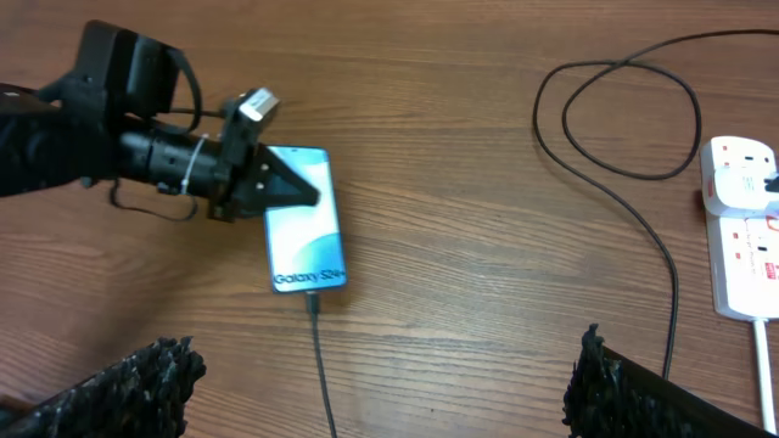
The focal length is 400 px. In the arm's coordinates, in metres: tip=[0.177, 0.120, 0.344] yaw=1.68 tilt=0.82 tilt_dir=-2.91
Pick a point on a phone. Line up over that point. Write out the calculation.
Phone: pixel (307, 262)
Spot straight below the gripper: (429, 373)
Gap right in the image ≈ -0.115 m
Gap up in the image ≈ 0.102 m
Image right, in the arm's axes = (cos(yaw), sin(yaw)) = (cos(1.68), sin(1.68)) = (-0.109, 0.994)
Image up, in the arm's axes = (-sin(yaw), cos(yaw)) = (-0.994, -0.109)
Move = gap right × image right + gap up × image up = -0.115 × (-0.109, 0.994) + 0.102 × (-0.994, -0.109) = (-0.089, -0.125) m
New position = tip + move = (0.177, 0.120) + (-0.089, -0.125) = (0.088, -0.005) m
Length of the move = √((-0.089)² + (-0.125)²) = 0.153 m
Lined up to begin with (within 0.02 m)? 0.153 ≥ 0.02, so no
